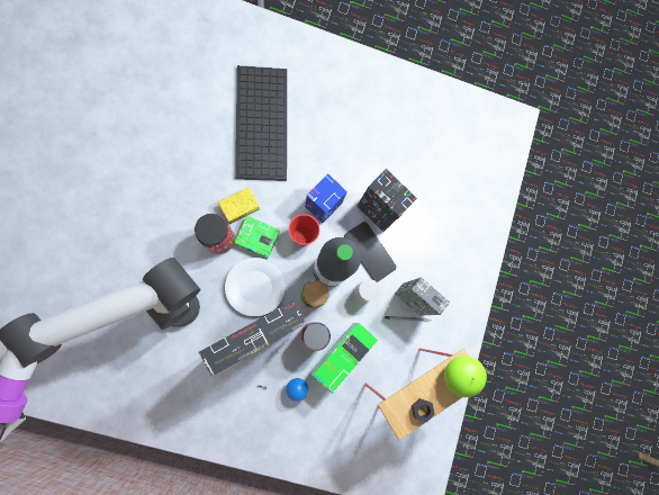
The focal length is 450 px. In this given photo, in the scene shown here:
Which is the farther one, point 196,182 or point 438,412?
point 196,182

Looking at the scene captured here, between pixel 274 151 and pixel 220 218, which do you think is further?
pixel 274 151

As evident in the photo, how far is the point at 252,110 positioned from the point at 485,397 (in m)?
1.608

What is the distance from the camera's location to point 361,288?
1091 mm

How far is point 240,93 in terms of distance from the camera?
3.999ft

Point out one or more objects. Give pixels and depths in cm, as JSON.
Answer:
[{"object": "plate", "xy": [254, 287], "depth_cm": 115.0}, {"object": "nut", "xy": [429, 412], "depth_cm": 86.0}, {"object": "box", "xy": [325, 198], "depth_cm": 109.1}, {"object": "cylinder", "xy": [367, 290], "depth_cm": 109.1}]

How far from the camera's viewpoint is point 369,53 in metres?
1.287

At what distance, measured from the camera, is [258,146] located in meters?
1.200

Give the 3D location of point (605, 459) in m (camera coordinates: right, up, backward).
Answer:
(1.311, -1.005, -2.024)

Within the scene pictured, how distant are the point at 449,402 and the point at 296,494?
0.566m

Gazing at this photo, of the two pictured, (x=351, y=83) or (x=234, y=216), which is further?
(x=351, y=83)

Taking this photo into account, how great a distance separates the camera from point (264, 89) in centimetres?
122.4

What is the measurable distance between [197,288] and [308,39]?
0.779 meters

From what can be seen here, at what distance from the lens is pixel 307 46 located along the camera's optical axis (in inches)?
50.11

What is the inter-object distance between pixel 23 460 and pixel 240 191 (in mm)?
750

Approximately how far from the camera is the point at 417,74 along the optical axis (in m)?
1.290

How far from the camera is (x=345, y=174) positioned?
122.4 cm

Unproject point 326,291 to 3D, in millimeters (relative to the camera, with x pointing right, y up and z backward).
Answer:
(-6, -106, -1073)
